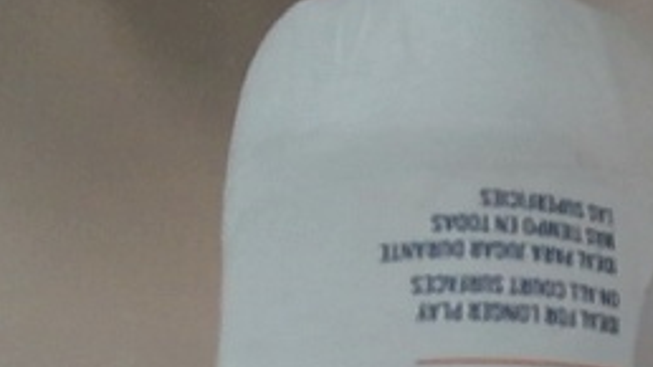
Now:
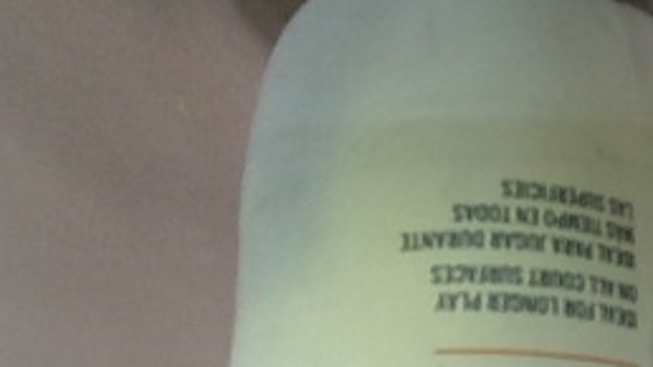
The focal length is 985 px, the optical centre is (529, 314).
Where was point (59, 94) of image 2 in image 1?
[145, 54]
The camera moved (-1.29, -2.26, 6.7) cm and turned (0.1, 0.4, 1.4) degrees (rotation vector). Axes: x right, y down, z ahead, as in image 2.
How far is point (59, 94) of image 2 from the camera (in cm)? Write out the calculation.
Match in image 1: (145, 54)
Lens distortion: small
With the camera's turn undone = (145, 54) rotated by (-0.1, -0.4, -1.4) degrees = (131, 65)
Parallax in x = 131 − 59 = 72 px
Pixels from centre = 131 − 529 = -398 px
Depth = (focal length × move right − pixels from centre × move ahead) / parallax = (985 × (-1.29) − (-398) × 6.7) / 72 = (-1270.65 − (-2666.6)) / 72 = 1395.95 / 72 = 19.4 cm
